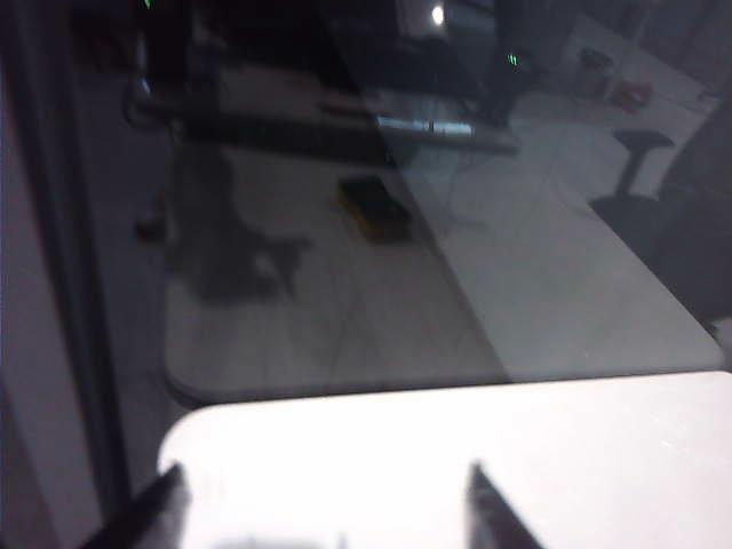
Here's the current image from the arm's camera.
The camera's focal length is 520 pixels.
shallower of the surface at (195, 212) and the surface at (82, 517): The surface at (82, 517)
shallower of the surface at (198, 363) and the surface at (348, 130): The surface at (198, 363)
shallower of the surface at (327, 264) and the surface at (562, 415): The surface at (562, 415)
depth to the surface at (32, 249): 25.2 cm
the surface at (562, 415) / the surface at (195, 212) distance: 49.0 cm
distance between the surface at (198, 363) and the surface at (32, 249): 24.9 cm
